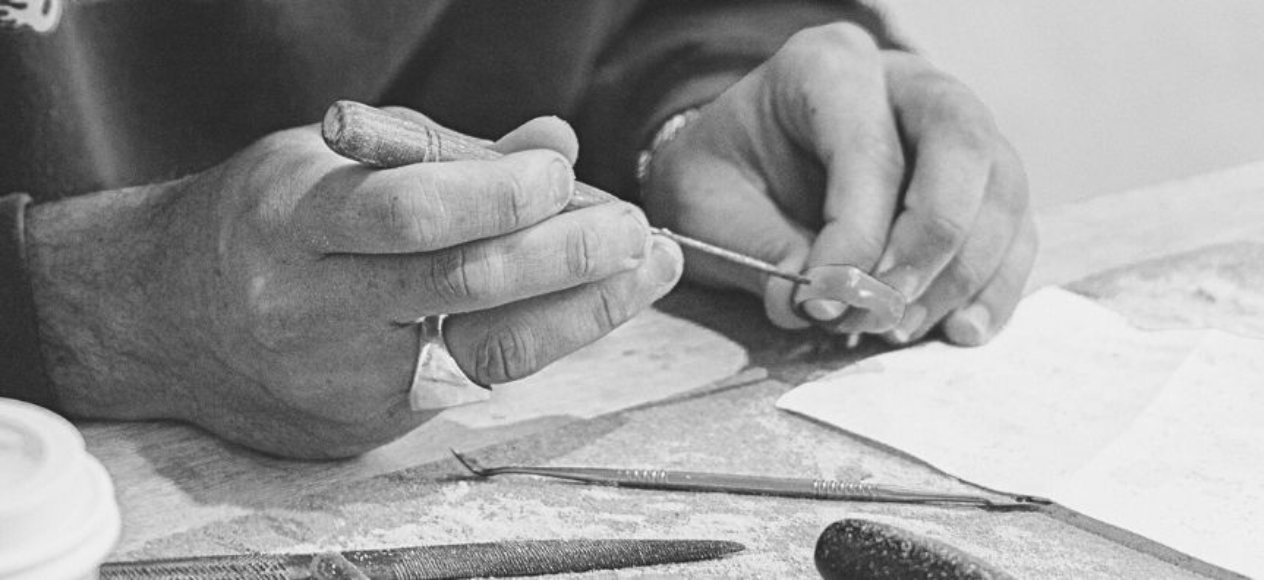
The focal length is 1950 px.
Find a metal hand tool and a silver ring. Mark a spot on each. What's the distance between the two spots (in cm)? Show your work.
Metal hand tool: at (753, 485), depth ≈ 50.0 cm
Silver ring: at (440, 372), depth ≈ 50.1 cm
Offset in the image plane ≈ 8.6 cm
Depth offset = 50.1 − 50.0 = 0.1 cm
Straight-line distance = √(offset in the image plane² + depth offset²) = √(8.6² + 0.1²) = 8.6 cm
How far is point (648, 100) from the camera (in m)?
0.723
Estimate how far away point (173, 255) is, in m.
0.527
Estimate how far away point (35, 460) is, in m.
0.329
